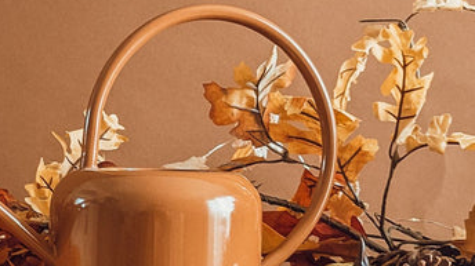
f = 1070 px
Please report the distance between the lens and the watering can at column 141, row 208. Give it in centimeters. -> 68.3 centimetres
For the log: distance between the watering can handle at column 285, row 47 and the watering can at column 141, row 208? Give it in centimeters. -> 16.7 centimetres
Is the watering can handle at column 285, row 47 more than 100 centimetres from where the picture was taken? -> no
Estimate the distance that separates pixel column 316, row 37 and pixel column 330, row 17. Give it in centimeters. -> 2.4 centimetres
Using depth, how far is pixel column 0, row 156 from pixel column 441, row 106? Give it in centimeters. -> 43.9 centimetres
